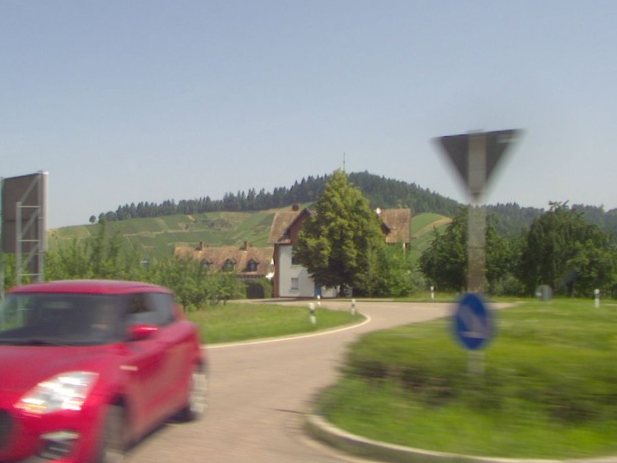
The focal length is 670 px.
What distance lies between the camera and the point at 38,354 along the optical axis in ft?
15.1

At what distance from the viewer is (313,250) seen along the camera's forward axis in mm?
69727

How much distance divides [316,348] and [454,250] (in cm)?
4968

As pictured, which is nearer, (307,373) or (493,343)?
(493,343)

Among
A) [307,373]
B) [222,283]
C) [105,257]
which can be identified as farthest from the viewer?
[222,283]

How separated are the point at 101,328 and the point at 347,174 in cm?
6948

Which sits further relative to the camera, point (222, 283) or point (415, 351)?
point (222, 283)

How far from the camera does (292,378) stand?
10380 millimetres

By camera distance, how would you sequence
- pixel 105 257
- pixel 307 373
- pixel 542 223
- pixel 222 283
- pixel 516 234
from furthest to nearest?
pixel 516 234, pixel 542 223, pixel 222 283, pixel 105 257, pixel 307 373

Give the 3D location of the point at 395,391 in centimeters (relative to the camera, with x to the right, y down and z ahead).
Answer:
(93, 170, 750)

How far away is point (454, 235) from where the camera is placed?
66476mm

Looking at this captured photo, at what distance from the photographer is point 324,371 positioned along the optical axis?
1136 centimetres

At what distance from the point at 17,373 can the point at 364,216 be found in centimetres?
6733

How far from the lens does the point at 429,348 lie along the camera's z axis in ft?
25.8

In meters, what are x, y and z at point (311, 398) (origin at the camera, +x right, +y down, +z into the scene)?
(0.03, 2.07, 8.61)

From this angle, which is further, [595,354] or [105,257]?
[105,257]

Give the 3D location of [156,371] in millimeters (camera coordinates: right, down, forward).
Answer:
(-1324, 1170, 5644)

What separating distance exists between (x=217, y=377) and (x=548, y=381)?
5186 millimetres

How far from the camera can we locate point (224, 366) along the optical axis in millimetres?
11803

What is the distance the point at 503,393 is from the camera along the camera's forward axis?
6.79 metres

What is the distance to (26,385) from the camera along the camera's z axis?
416 centimetres

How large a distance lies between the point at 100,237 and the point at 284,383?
750 inches

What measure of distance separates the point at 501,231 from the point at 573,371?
61116 millimetres
